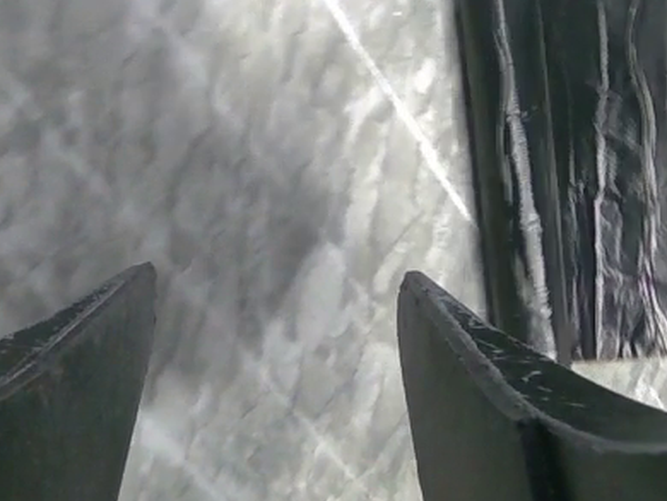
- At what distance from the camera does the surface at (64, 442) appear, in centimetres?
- 9.4 cm.
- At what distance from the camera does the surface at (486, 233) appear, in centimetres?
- 20.6 cm.
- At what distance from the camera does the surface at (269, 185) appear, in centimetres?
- 16.5 cm.
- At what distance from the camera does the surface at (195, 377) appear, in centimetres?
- 16.4 cm.
